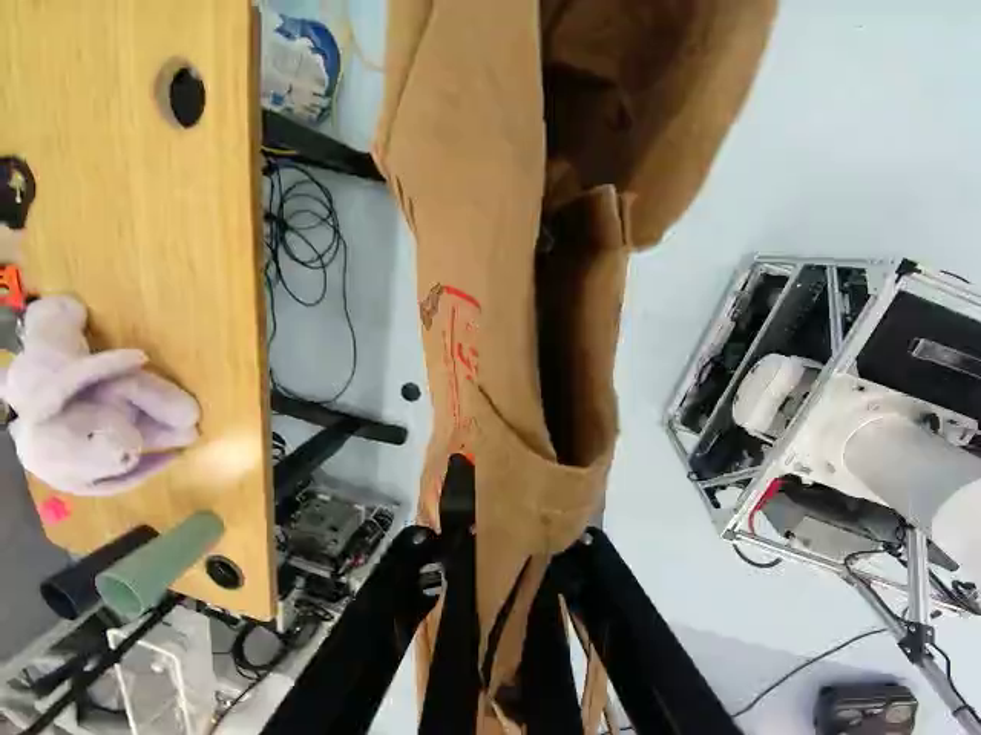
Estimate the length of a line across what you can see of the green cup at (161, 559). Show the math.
True span ≈ 7.2 cm
Opposite edges: (150, 542), (174, 579)
Apparent span = √((174 - 150)² + (579 - 542)²) = 44 px
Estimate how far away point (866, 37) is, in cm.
83.6
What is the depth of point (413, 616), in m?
0.120
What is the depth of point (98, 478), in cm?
49.6
